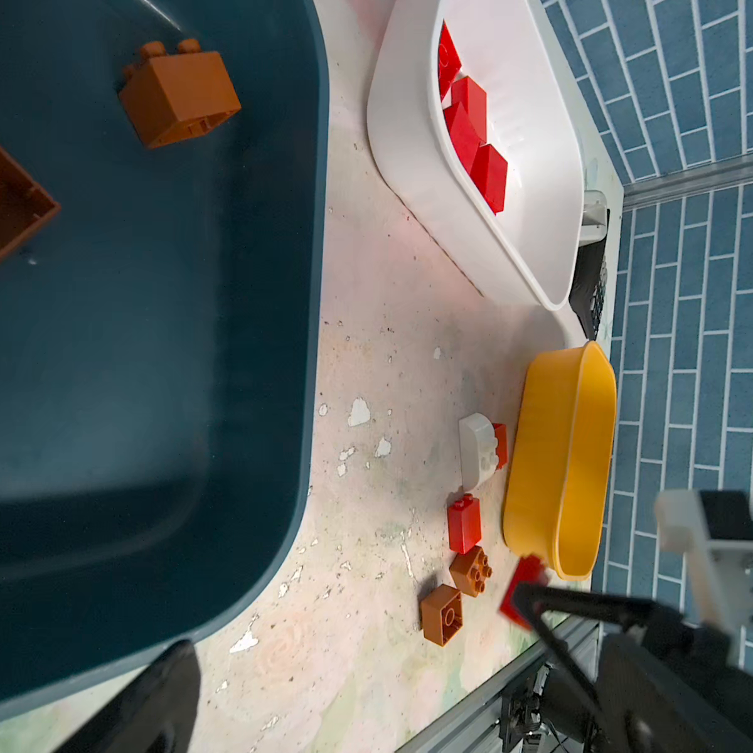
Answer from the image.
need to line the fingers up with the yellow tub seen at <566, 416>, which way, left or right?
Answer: Right
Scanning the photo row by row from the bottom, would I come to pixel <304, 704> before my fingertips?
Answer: Yes
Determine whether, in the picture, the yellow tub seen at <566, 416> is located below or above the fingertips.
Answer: Above
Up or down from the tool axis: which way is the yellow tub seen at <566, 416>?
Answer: Down
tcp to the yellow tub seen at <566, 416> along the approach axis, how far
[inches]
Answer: 13 in
